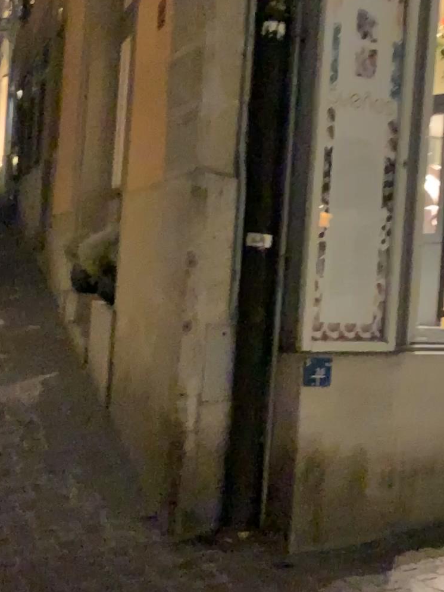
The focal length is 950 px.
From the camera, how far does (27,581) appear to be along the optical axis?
3.11 metres

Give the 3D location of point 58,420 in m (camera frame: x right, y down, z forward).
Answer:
(-0.83, 0.64, 4.92)

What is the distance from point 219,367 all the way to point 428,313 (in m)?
1.24

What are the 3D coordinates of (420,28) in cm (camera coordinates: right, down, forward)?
(83, -112, 391)

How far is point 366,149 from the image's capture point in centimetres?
385

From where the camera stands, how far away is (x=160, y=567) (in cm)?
333

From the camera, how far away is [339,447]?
3821mm

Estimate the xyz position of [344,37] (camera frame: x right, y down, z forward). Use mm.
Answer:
(493, -1044, 3778)

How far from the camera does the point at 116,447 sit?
463cm

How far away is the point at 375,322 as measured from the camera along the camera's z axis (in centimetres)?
397

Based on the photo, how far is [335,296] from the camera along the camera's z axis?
383 cm

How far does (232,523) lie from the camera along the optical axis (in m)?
3.76

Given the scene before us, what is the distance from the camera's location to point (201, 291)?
12.2ft
